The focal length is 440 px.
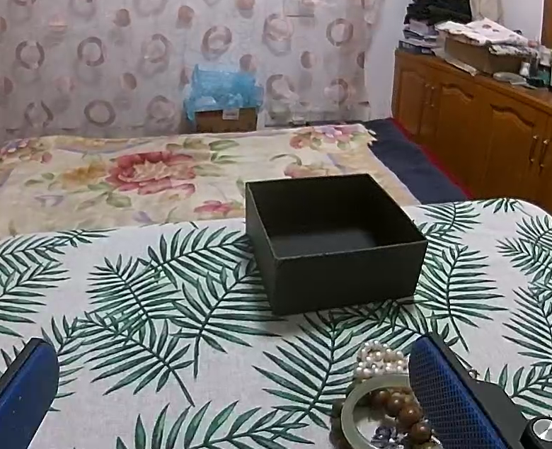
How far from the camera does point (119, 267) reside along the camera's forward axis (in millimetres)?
386

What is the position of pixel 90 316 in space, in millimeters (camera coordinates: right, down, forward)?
(-150, 76, 326)

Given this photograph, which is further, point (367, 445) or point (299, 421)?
point (299, 421)

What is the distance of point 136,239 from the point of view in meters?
0.422

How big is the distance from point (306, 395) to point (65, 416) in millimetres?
161

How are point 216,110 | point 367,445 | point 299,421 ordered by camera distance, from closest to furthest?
point 367,445, point 299,421, point 216,110

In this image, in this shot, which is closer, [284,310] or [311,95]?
[284,310]

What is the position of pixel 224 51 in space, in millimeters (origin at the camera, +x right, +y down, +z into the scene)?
(-249, -880, 2084)

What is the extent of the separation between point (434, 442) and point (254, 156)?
1.206 meters

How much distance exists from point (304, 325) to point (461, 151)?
5.922 ft

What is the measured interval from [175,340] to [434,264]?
0.252 metres

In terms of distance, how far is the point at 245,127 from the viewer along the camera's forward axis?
203.5 cm

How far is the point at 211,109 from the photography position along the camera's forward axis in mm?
2039

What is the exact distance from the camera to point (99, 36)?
1860mm

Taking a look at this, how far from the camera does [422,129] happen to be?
2166 mm

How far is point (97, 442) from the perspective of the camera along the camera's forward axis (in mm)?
229

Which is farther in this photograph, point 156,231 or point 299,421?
point 156,231

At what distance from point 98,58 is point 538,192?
2.050m

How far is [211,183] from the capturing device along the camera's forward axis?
1.219 meters

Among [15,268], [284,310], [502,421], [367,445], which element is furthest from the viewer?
[15,268]

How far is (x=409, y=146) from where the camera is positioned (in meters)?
1.463

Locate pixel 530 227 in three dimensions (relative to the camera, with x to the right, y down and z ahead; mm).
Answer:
(313, 5, 469)

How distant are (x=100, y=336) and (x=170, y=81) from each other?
198.4cm
